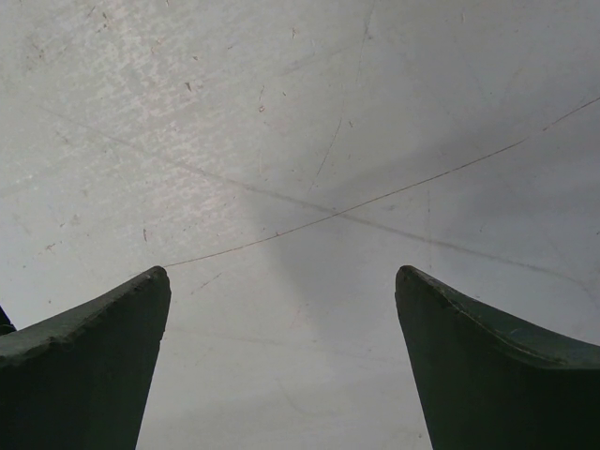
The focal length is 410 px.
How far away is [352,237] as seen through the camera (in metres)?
0.182

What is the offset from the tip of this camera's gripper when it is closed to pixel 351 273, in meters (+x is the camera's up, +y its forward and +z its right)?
(-0.004, 0.039, 0.031)

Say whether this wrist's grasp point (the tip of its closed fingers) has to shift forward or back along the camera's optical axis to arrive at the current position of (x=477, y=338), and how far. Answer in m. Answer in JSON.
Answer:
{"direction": "back", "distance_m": 0.062}

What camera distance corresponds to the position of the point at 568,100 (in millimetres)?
151

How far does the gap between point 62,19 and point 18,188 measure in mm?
88

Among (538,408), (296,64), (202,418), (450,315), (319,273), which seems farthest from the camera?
(202,418)

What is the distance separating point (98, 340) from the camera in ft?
0.299

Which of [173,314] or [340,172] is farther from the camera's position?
[173,314]

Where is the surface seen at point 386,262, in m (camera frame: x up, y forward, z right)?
(-0.017, 0.184, 0.039)

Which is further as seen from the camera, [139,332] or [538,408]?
[139,332]

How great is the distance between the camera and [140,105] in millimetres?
174

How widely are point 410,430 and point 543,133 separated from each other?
0.160m

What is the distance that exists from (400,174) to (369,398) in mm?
121

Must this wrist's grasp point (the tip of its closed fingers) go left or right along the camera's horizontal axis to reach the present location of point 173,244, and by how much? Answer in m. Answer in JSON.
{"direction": "left", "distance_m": 0.055}

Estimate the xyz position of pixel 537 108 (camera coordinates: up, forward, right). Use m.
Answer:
(0.043, 0.153, 0.088)

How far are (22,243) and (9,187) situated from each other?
0.104ft

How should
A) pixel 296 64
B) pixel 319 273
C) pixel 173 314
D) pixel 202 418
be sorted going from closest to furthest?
pixel 296 64, pixel 319 273, pixel 173 314, pixel 202 418

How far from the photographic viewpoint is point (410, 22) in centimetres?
14.9

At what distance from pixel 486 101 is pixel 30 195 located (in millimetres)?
216

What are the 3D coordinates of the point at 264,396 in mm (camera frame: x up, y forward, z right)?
(-95, 224, -20)

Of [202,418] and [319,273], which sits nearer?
[319,273]

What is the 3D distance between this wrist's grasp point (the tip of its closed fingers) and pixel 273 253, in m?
0.043

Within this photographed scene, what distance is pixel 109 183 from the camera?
0.624 feet

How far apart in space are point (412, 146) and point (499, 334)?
96 millimetres

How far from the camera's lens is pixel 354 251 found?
185 millimetres

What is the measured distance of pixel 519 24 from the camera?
0.144 m

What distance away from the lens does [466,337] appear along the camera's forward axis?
9.2cm
